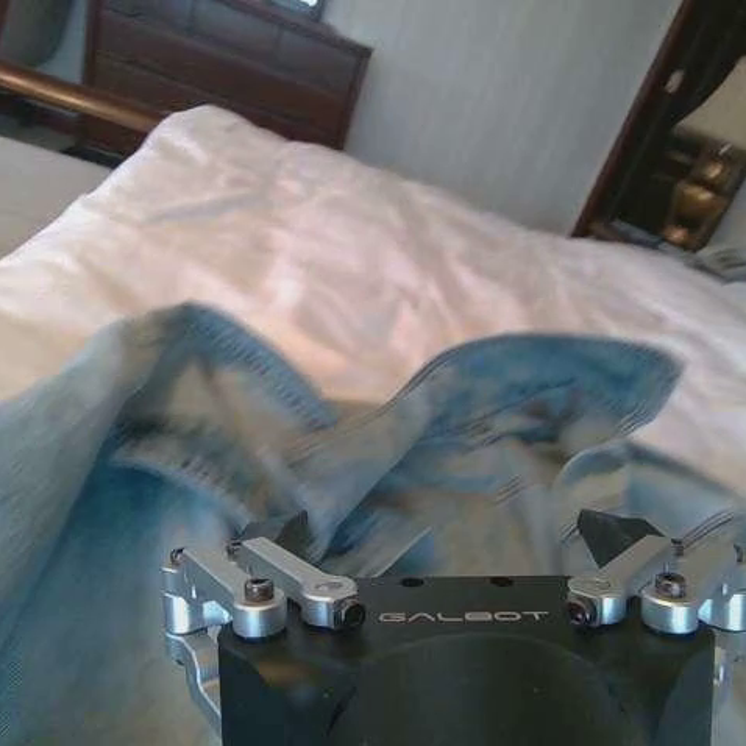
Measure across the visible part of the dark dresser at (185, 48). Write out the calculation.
Real size: about 114.1 cm
Edges: (88, 27), (359, 88)
Apparent size = sqrt((359 - 88)^2 + (88 - 27)^2) = 278 px
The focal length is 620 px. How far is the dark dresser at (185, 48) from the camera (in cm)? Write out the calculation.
Distance = focal length * real size / apparent size = 620 * 114.1 / 278 = 254.5 cm
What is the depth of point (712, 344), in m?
1.12
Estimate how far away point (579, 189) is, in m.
3.78
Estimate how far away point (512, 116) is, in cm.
349.1
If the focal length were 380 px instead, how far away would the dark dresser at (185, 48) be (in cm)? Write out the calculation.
Distance = focal length * real size / apparent size = 380 * 114.1 / 278 = 156.0 cm
